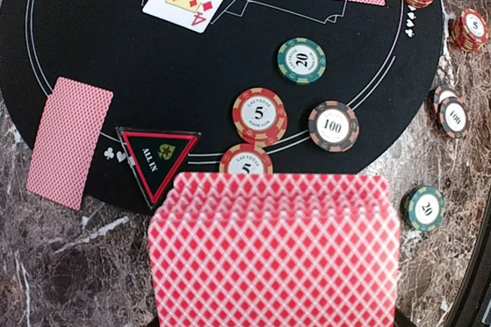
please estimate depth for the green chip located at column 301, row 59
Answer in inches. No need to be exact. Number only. 9
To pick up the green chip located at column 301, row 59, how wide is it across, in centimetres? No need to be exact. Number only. 4
